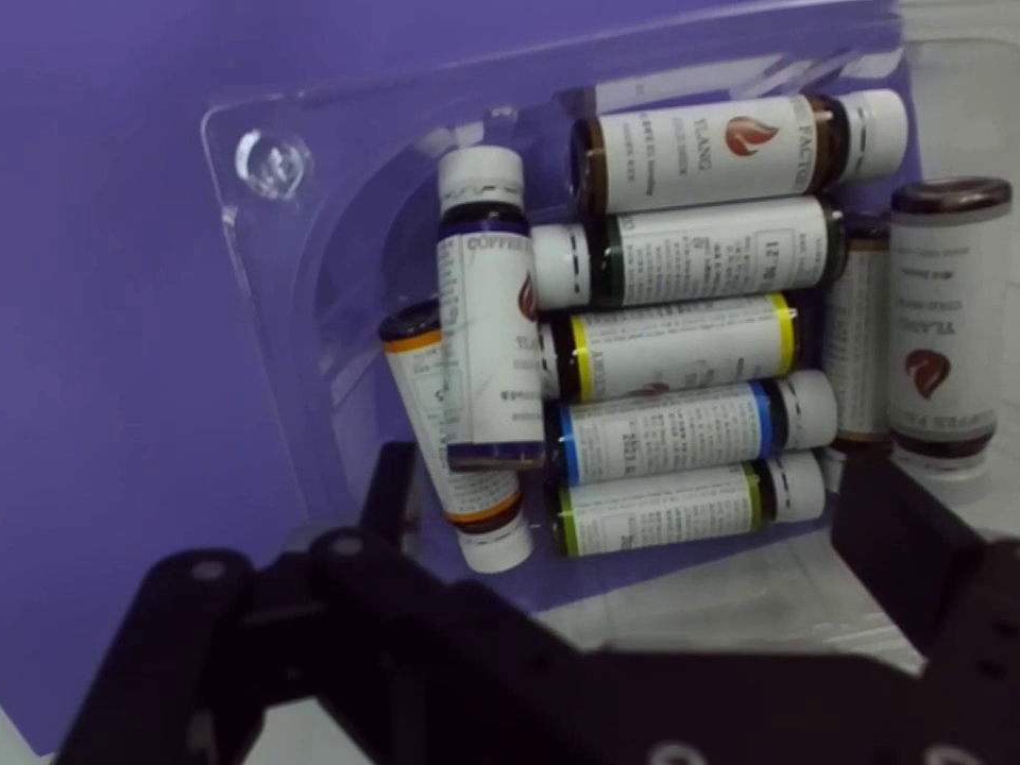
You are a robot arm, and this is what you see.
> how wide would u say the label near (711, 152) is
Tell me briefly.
2.3cm
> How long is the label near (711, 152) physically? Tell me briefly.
Roughly 4.9cm.
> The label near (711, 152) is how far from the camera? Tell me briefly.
About 18.4cm.
